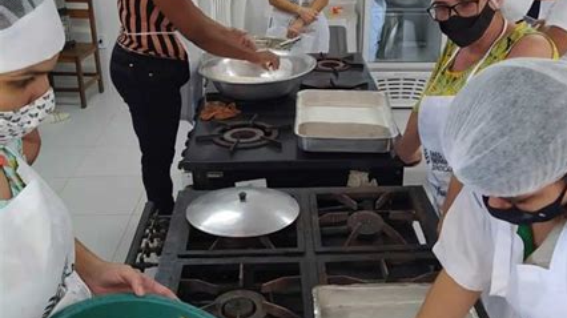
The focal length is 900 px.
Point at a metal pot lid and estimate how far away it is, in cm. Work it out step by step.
Position in the image: (242, 212)
Edge pixels: (187, 214), (298, 209)
Apparent size = sqrt((298 - 187)^2 + (214 - 209)^2) = 111 px
Actual size ≈ 33.7 cm
Distance = focal length * actual size / apparent size = 900 * 33.7 / 111 = 273.2 cm
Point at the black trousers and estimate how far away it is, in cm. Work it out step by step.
Position in the image: (152, 115)
Edge pixels: (144, 55), (167, 213)
Apparent size = sqrt((167 - 144)^2 + (213 - 55)^2) = 160 px
Actual size ≈ 71.3 cm
Distance = focal length * actual size / apparent size = 900 * 71.3 / 160 = 401.1 cm
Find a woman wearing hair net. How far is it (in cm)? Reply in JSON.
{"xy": [160, 35], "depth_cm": 383.7}
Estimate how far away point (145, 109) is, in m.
4.000
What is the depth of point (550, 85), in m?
1.873
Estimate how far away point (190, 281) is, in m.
2.431
